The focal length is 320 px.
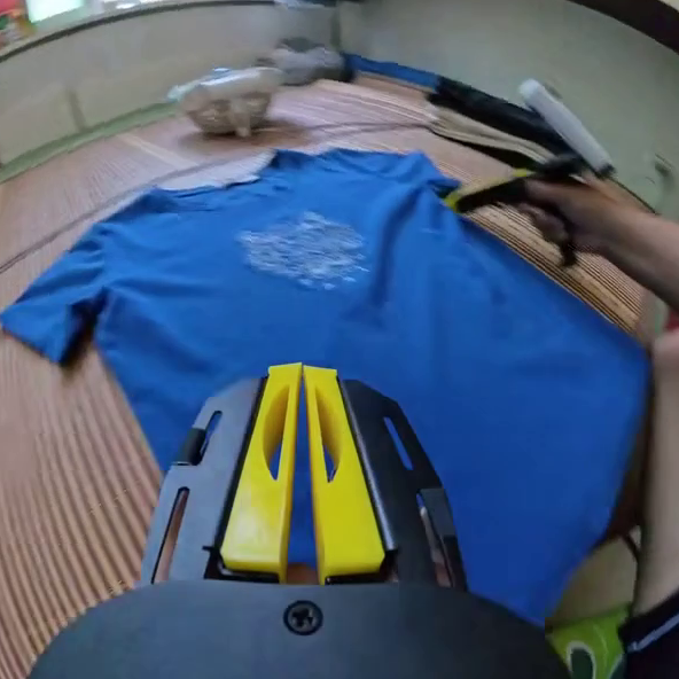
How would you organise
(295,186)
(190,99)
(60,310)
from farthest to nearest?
(190,99) → (295,186) → (60,310)

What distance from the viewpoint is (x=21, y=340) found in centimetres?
40.1

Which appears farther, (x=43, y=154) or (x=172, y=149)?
(x=43, y=154)

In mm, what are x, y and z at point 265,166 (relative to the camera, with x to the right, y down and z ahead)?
(-191, -482, 815)

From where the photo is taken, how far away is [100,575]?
22.2cm

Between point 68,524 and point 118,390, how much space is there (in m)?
0.189

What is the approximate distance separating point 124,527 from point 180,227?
0.560 meters

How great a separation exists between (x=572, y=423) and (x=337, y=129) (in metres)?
1.314

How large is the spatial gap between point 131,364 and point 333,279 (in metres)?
0.337

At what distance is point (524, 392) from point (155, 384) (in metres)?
0.519

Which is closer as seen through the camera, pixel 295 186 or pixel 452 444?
pixel 452 444

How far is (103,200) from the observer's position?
0.749 m

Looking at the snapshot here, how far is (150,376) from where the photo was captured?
0.367 metres

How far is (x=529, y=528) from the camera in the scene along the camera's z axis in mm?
325

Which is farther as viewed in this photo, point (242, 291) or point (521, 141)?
point (521, 141)

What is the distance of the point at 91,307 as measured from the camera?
0.398m

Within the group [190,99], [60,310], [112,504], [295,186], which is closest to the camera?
[112,504]

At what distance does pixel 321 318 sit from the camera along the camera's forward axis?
47.4 centimetres

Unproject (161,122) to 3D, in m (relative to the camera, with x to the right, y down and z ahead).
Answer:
(-0.941, -1.253, 1.410)

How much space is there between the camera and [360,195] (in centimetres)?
73.8

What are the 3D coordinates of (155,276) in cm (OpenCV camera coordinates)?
(-30.8, -11.3, 48.7)

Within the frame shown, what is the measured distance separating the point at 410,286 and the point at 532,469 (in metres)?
0.341

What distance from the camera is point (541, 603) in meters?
0.268
